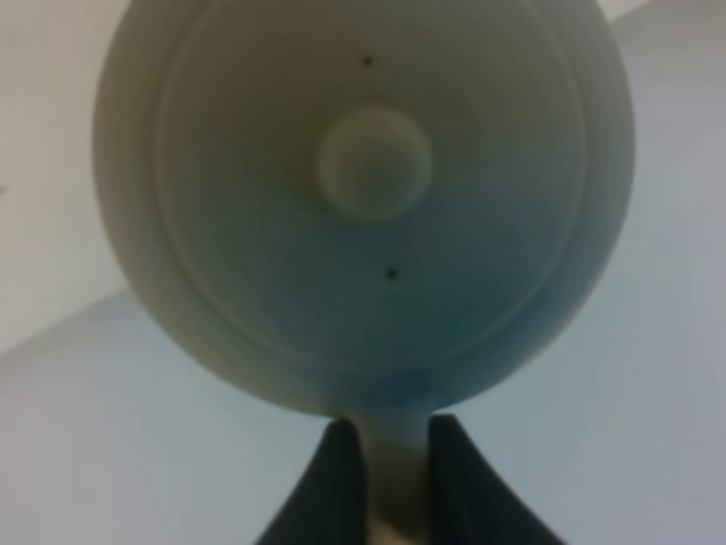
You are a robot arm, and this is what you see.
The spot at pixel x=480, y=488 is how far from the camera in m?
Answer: 0.090 m
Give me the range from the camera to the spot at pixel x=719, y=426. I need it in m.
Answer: 0.437 m
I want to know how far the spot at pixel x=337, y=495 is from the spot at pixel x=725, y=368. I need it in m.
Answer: 0.421 m
